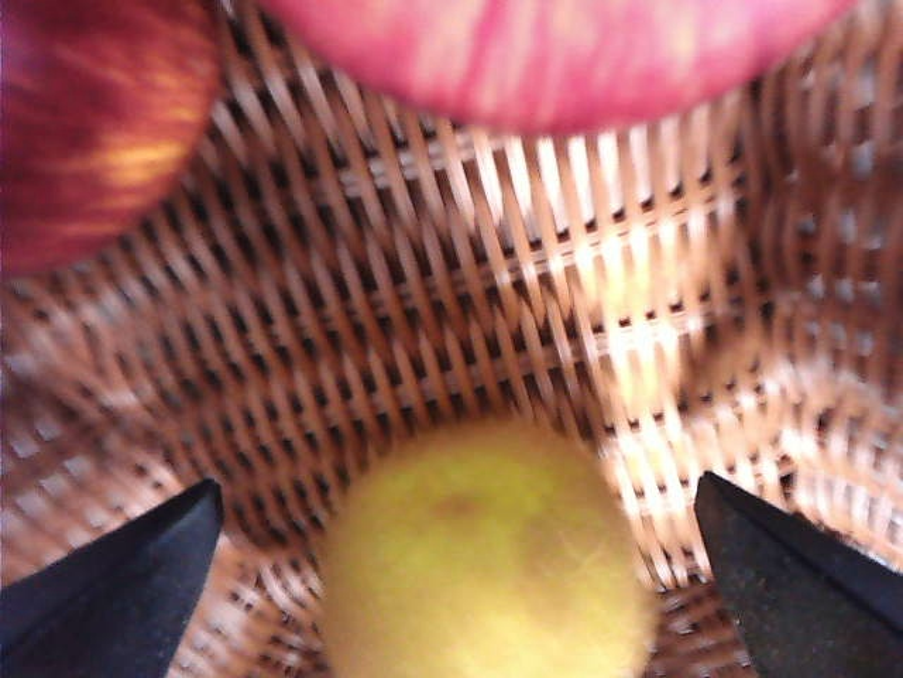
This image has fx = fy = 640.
How should the gripper move sideways to get away from the dark maroon fruit at (85, 119): to the left or to the right?
right
Seen from the wrist camera, is moving the red apple toward the dark maroon fruit at (85, 119) a move to the right or to the left?
left
Seen in the photo, is the dull round yellow fruit positioned left or right of the dark maroon fruit at (85, 119)?
right
Moving the dull round yellow fruit so it sits at the red apple: farther from the camera, or closer to the camera?
closer
In this photo, which way must the dull round yellow fruit travel vertically to reach the red apple: up or down?
up
If someone slid the dull round yellow fruit over to the dark maroon fruit at (85, 119), would it travel up or down in the frame?
up
